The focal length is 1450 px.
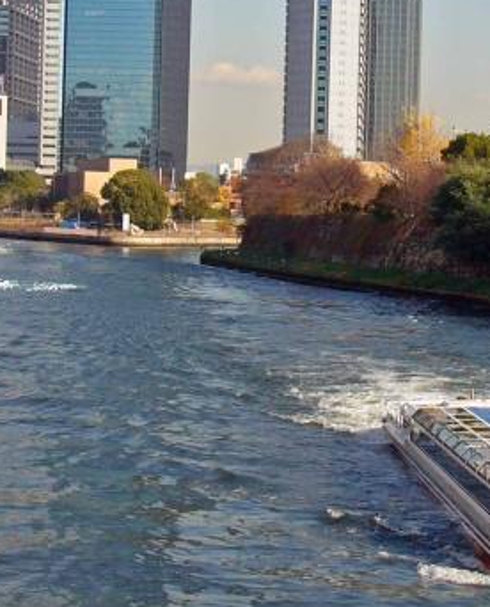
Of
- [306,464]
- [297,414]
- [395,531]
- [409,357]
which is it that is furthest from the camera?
[409,357]

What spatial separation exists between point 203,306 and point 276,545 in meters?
48.9

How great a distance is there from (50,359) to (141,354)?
3.36 metres

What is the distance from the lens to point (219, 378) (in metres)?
43.7

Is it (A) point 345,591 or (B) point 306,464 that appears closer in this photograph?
(A) point 345,591

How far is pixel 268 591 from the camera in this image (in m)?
21.4

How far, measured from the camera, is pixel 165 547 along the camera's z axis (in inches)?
935

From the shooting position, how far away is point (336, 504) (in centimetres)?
2718

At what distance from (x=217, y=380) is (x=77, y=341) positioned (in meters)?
11.0

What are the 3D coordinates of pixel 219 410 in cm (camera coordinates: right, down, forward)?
(-63, 271, 3751)

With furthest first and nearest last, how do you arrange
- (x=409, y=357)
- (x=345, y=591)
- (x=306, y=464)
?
(x=409, y=357) > (x=306, y=464) > (x=345, y=591)

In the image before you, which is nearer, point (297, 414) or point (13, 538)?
point (13, 538)

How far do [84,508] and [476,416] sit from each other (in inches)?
365

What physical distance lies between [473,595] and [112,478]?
31.0 ft

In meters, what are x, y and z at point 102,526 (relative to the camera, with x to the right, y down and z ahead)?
(-2.36, 3.70, 25.03)

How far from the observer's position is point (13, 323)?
193 feet

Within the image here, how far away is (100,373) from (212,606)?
23536 millimetres

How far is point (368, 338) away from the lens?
190ft

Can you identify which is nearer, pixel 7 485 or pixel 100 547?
pixel 100 547

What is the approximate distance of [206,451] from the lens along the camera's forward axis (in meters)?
31.8

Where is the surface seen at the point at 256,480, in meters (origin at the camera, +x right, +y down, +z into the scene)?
(0.25, 3.45, 29.08)

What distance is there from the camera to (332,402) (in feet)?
130

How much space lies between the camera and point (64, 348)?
50.7 m
